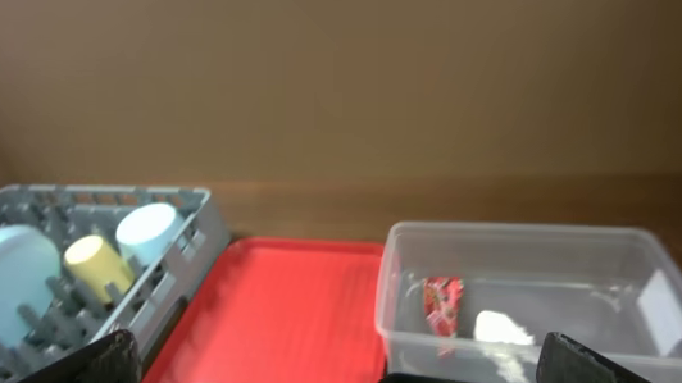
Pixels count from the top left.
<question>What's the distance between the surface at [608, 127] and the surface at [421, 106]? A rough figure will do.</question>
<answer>31cm</answer>
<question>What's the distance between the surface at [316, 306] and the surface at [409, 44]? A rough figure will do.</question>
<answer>44cm</answer>
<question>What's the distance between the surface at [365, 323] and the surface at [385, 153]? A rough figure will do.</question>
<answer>36cm</answer>
